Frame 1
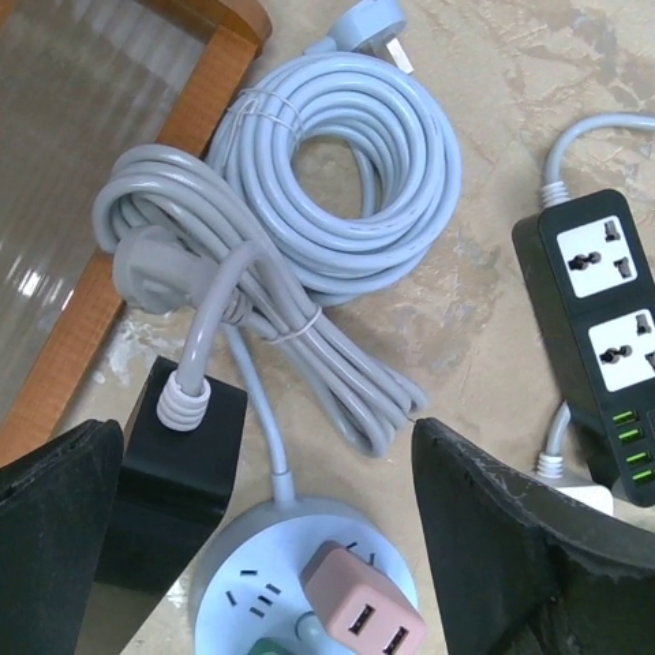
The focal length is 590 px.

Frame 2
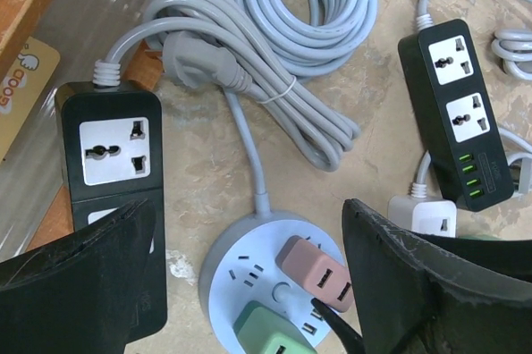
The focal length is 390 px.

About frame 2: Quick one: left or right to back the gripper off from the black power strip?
left
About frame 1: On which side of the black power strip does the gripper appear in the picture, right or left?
left
